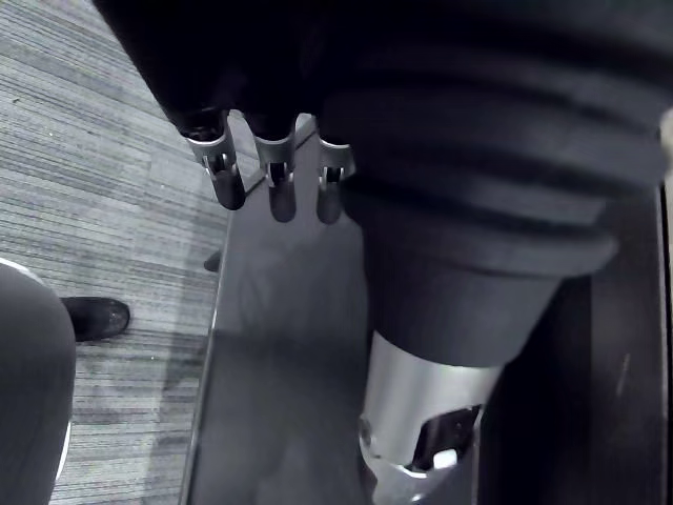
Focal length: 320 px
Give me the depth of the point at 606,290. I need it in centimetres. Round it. 9 centimetres.
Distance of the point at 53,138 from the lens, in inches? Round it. 20 inches.
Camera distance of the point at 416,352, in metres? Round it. 0.07 metres.
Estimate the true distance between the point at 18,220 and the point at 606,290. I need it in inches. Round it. 27 inches.
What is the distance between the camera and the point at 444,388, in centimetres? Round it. 7 centimetres.
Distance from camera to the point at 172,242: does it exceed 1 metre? No.
